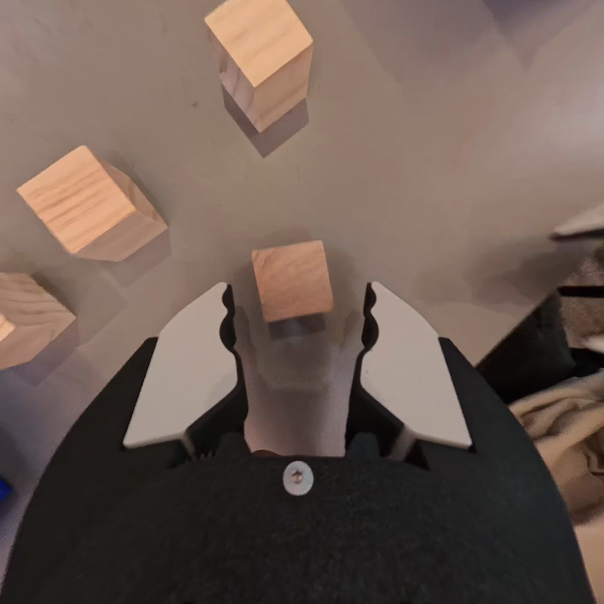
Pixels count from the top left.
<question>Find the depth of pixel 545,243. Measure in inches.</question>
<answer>around 7.6 inches</answer>
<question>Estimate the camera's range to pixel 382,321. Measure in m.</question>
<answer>around 0.096 meters</answer>
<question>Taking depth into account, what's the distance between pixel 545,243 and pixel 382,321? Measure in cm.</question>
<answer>around 18.9 centimeters</answer>
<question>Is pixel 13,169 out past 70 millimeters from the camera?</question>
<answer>yes</answer>
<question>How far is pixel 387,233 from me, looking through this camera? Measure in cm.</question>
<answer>around 18.0 centimeters</answer>
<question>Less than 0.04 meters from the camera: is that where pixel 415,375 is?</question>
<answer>no</answer>
